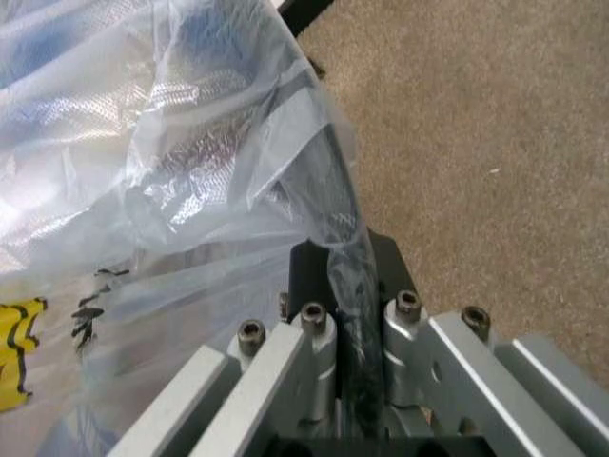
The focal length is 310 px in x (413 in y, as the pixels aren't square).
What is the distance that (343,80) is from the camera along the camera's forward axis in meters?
0.44

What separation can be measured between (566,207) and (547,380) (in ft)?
1.03

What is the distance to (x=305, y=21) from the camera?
1.554 feet

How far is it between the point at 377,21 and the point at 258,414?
18.14 inches

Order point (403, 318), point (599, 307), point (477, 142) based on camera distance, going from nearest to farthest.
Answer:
point (403, 318), point (599, 307), point (477, 142)

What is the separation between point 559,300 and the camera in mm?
288

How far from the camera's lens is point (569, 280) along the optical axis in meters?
0.29

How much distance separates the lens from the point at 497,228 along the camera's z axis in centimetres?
32.3

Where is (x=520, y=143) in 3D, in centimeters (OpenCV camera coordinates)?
(23.5, -7.1, 32.6)

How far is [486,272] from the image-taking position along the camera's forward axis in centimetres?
32.1

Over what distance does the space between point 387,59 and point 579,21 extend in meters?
0.20

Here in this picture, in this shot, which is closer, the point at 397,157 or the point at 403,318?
the point at 403,318

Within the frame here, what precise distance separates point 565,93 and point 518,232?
0.390 feet

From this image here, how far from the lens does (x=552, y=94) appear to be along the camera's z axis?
32.0cm

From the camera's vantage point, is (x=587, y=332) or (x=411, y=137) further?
(x=411, y=137)

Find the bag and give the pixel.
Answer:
(190, 171)

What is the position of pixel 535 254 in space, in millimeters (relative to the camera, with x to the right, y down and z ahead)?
(233, 17, 303)

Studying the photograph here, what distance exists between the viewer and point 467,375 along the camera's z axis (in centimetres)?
6.7
